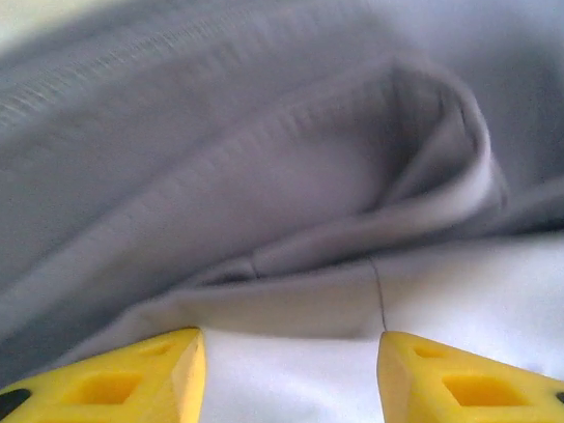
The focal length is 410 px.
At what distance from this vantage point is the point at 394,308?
10.7 centimetres

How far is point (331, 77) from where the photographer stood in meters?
0.109

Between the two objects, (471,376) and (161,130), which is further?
(161,130)

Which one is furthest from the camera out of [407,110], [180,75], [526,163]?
[526,163]

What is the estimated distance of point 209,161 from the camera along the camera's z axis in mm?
101

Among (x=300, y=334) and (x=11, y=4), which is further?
(x=300, y=334)

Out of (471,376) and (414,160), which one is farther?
(414,160)

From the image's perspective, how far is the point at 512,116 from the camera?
137 millimetres

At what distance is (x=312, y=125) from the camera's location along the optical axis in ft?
0.355

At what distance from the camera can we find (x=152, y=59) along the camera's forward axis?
3.52 inches

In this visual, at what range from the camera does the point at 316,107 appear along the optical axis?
0.108 m

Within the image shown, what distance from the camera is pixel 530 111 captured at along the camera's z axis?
139 mm

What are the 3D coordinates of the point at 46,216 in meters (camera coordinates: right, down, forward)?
(-0.051, 0.001, 0.089)

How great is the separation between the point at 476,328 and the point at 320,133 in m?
0.072

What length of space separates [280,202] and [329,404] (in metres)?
0.059

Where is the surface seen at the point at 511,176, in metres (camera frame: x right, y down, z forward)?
(0.081, -0.012, 0.141)

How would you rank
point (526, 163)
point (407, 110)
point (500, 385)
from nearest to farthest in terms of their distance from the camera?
point (500, 385), point (407, 110), point (526, 163)

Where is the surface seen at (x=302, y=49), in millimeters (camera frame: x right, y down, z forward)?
(5, -43, 106)

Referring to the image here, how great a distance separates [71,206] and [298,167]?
0.181 ft

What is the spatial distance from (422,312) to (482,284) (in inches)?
0.80

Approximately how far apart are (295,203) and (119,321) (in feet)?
0.169

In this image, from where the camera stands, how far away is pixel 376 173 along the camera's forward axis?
0.380 ft

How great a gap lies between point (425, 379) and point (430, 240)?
0.053m
